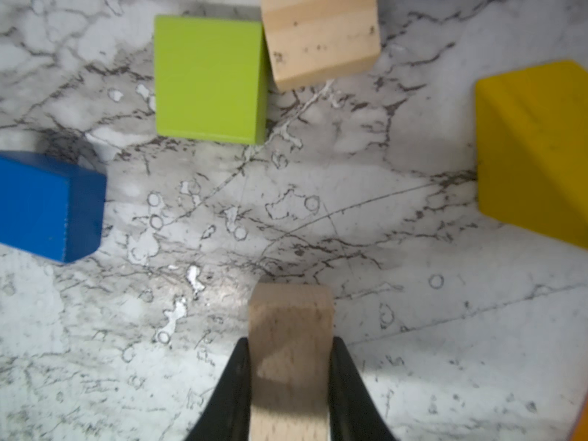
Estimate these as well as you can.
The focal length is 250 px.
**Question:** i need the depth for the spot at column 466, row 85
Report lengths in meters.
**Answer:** Approx. 0.077 m

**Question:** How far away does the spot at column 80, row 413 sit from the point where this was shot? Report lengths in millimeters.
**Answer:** Approx. 118 mm

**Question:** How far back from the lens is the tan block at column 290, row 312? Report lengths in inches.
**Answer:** Approx. 3.2 in

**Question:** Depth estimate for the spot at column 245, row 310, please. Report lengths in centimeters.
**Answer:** Approx. 10.0 cm

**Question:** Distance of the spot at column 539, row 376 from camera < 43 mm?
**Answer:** No

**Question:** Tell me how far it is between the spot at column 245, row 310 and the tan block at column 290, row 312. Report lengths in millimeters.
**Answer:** Approx. 27 mm

